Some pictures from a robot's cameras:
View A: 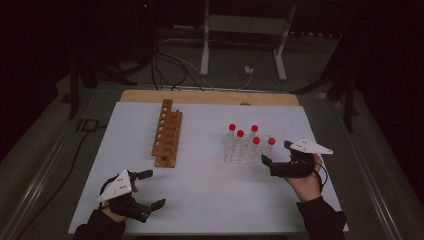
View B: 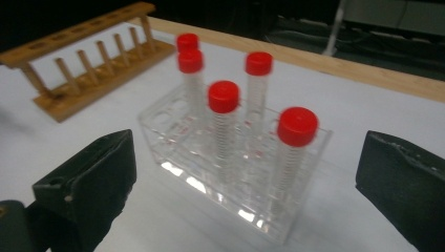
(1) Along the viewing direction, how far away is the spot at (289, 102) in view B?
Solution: About 32.6 cm
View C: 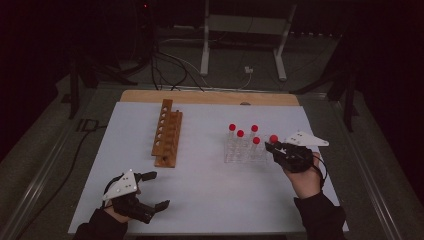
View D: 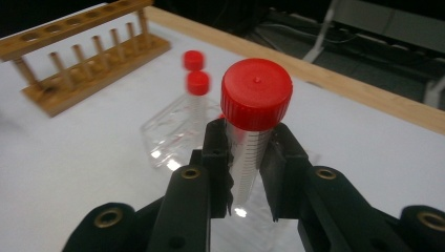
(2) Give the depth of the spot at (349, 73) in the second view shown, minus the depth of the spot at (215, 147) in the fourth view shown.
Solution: 32.3 cm
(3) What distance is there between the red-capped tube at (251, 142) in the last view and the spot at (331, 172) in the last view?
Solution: About 2.7 cm
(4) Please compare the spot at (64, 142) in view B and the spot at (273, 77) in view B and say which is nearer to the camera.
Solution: The spot at (64, 142) in view B
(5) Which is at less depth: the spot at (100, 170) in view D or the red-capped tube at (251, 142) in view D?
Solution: The red-capped tube at (251, 142) in view D
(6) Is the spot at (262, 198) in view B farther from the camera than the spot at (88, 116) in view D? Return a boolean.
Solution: False
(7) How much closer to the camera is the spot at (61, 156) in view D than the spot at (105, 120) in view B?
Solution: 4.4 cm
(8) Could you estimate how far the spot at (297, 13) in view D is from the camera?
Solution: About 200.8 cm
